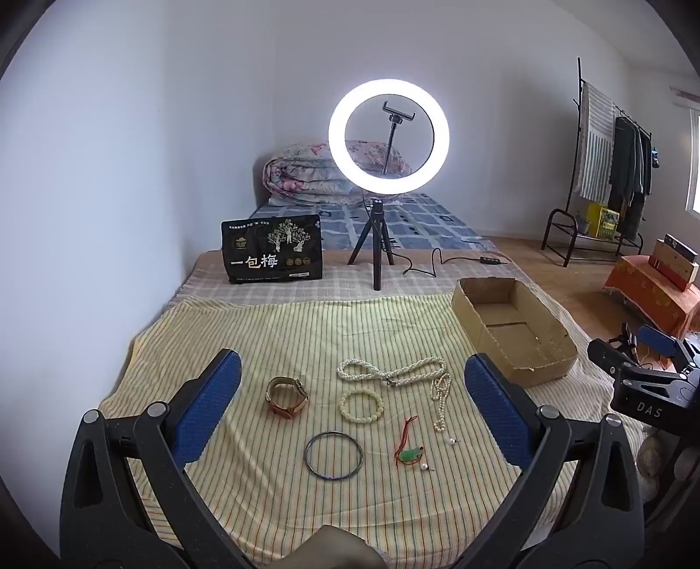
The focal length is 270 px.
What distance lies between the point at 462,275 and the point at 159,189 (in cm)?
77.2

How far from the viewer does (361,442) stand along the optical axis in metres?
0.289

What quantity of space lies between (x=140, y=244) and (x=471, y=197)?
200.4 cm

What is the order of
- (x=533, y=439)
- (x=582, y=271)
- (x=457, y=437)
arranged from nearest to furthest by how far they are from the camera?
1. (x=533, y=439)
2. (x=457, y=437)
3. (x=582, y=271)

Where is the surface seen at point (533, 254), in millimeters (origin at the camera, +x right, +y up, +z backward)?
(1374, 161, -1685)

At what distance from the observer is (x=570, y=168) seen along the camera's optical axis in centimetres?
165.5

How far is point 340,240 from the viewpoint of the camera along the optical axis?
88.6cm

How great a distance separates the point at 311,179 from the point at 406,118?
84.5 cm

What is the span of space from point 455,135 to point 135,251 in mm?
1898

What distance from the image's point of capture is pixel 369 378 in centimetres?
37.8

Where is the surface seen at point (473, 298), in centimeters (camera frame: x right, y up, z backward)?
(26.6, -4.8, -54.3)

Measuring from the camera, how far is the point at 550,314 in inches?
16.56

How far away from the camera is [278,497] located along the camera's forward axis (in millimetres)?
213

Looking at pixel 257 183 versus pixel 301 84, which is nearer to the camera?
pixel 257 183

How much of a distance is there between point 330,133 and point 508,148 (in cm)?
180.3

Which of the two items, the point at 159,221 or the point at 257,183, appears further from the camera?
the point at 257,183

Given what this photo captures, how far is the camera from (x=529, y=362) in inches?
15.03

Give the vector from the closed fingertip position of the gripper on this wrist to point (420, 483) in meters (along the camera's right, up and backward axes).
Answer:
(0.080, -0.203, -0.105)

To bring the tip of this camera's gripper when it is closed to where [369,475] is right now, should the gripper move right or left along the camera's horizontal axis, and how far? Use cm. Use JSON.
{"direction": "right", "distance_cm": 2.1}

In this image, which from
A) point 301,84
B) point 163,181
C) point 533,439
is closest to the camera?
point 533,439

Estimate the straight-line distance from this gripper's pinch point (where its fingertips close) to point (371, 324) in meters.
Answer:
0.367

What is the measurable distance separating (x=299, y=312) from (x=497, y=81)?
2.080 meters

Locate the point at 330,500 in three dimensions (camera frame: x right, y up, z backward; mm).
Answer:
(-23, -244, -217)

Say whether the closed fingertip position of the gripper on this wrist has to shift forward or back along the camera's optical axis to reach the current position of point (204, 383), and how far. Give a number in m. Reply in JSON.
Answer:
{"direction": "back", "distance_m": 0.051}

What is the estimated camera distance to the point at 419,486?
0.232 meters

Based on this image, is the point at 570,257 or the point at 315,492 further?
the point at 570,257

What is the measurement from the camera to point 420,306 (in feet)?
1.791
